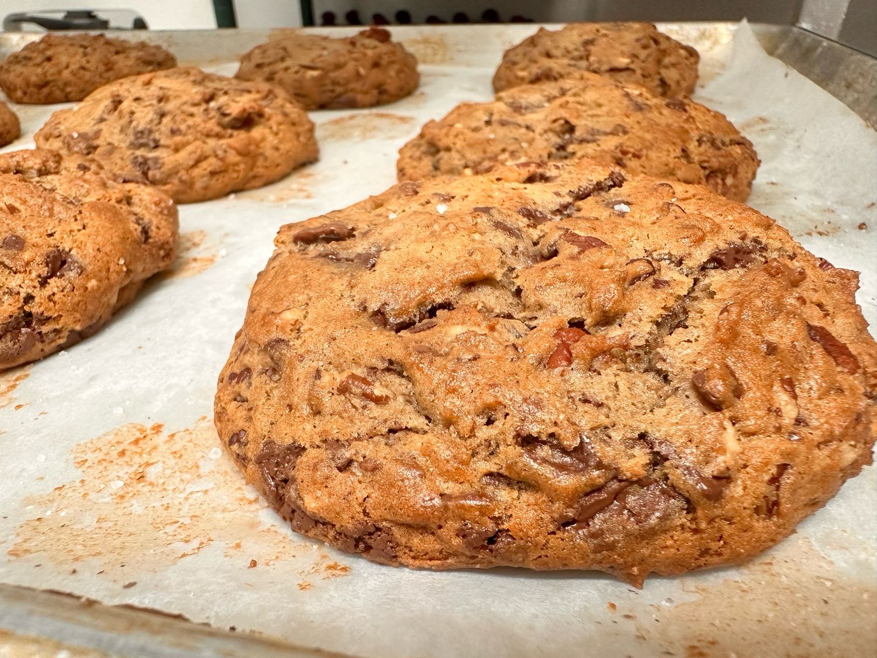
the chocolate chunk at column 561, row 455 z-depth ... 16.1 centimeters
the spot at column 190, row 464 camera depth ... 18.9 centimeters
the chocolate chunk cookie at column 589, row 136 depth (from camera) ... 25.1 centimeters
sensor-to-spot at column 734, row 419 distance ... 16.1 centimeters
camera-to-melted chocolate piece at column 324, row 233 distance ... 20.6 centimeters
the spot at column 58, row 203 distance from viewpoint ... 23.0 centimeters
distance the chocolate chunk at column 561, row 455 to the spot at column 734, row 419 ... 2.9 centimeters
